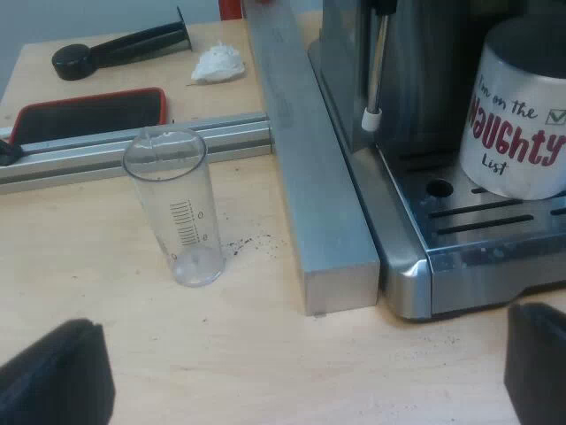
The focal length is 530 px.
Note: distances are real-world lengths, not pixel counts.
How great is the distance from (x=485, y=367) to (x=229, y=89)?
0.376 metres

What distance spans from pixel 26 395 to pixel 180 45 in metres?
0.603

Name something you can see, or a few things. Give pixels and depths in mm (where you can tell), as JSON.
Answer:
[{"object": "black-knobbed tamper", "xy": [120, 50], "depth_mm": 606}, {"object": "crumpled white tissue", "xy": [218, 64], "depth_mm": 569}, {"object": "aluminium rail", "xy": [84, 153], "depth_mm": 470}, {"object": "thick metal bar", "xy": [309, 176], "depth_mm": 407}, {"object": "clear measuring glass", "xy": [174, 213]}, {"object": "wooden table", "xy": [238, 355], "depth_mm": 357}]

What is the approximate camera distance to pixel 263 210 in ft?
1.469

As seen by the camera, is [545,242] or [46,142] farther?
[46,142]

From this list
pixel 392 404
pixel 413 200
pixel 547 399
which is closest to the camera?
pixel 547 399

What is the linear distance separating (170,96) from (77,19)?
30.1 centimetres

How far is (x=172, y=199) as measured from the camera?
328 mm

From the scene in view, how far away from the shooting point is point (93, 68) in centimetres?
60.3

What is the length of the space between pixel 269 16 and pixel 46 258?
342mm

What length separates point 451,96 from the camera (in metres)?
0.393

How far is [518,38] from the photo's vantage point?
32.6cm

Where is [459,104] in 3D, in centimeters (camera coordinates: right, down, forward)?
(12.5, -9.0, 39.8)

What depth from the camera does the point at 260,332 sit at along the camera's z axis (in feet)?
1.210

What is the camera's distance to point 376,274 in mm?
355

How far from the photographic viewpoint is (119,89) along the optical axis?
579 millimetres

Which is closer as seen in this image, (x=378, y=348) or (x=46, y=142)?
(x=378, y=348)

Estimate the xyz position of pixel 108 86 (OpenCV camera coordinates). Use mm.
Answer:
(-197, -151, 586)
